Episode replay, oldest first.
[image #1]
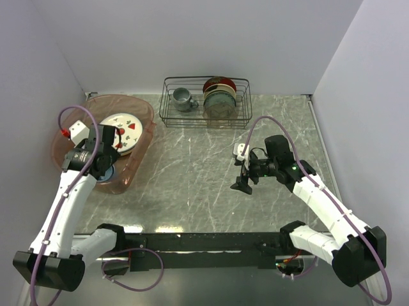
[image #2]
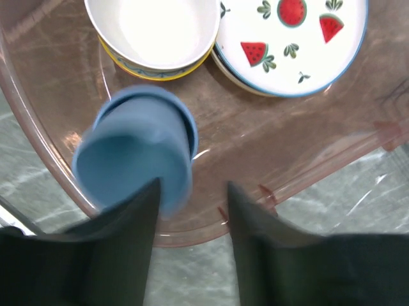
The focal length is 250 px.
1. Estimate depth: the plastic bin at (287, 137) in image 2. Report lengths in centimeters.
~37.7 centimeters
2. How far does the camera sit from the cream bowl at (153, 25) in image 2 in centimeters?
~26.0 centimeters
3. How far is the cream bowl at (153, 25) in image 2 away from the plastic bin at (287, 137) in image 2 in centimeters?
~24.0 centimeters
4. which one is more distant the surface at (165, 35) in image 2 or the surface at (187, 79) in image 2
the surface at (187, 79) in image 2
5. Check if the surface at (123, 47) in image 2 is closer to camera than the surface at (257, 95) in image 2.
yes
